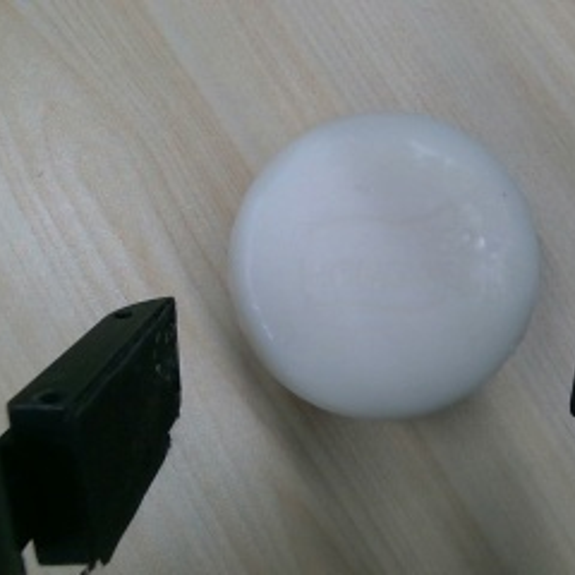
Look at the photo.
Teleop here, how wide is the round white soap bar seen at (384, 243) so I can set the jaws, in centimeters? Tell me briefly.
Just about 6.1 cm.
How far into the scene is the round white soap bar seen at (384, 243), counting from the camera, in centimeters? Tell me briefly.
10.3 cm, roughly.
